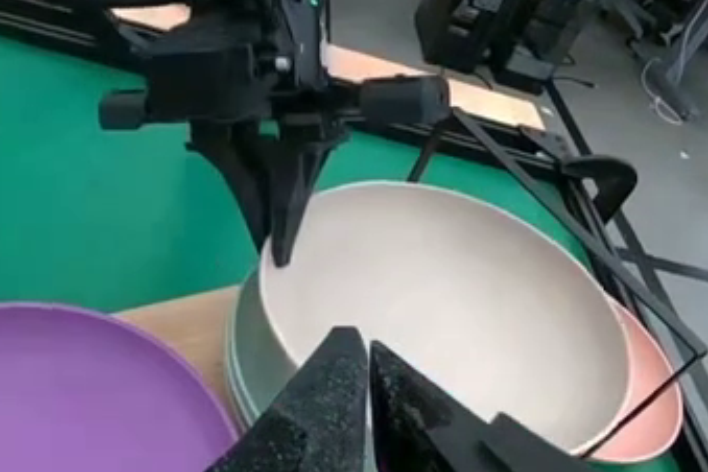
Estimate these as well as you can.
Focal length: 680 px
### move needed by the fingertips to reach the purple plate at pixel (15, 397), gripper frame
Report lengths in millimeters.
143 to the left, then 131 down, then 181 forward

